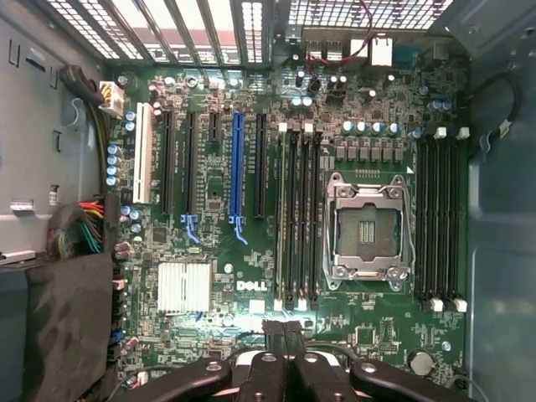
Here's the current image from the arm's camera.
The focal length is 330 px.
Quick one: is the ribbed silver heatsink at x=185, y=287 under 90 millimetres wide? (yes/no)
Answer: Yes
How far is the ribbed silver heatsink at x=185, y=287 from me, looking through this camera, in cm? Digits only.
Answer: 28.3
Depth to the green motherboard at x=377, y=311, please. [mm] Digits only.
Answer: 292
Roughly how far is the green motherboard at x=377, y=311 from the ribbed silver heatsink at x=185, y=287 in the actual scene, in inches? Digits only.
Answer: 6.7
